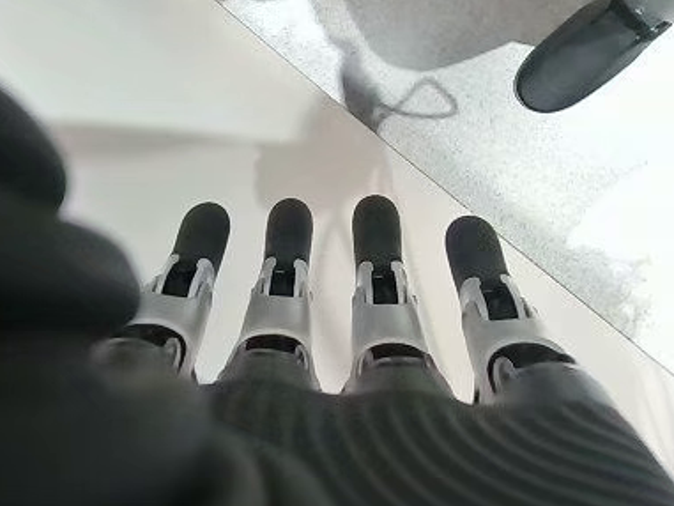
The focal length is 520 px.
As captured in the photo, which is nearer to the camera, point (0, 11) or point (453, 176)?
point (0, 11)

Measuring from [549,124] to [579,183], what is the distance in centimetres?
6.6

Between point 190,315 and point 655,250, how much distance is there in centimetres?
57.2

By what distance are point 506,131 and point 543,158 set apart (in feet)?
0.15

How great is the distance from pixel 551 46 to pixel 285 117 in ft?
0.95

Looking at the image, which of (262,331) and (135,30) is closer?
(262,331)

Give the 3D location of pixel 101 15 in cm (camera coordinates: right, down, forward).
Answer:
(-14.1, -14.3, 30.1)

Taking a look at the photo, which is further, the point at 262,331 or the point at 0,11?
the point at 0,11

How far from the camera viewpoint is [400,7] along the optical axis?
0.54 m

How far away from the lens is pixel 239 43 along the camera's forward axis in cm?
44.5

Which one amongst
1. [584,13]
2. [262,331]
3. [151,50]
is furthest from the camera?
[584,13]

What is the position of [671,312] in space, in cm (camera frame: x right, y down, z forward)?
(33.2, 5.8, 56.4)

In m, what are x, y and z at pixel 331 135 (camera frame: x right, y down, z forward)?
(-0.004, -0.092, 0.407)

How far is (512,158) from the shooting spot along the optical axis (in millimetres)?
560

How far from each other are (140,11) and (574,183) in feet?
1.43

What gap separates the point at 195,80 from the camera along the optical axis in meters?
0.32

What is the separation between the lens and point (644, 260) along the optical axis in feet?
1.82

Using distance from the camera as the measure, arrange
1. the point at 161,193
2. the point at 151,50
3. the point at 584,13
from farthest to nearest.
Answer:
the point at 584,13, the point at 151,50, the point at 161,193

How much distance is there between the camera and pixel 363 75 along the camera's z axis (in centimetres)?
57.3

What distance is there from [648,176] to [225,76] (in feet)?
1.37

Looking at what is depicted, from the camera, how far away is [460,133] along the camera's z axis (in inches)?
22.28

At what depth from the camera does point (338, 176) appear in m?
0.35

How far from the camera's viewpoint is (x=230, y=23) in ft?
1.58
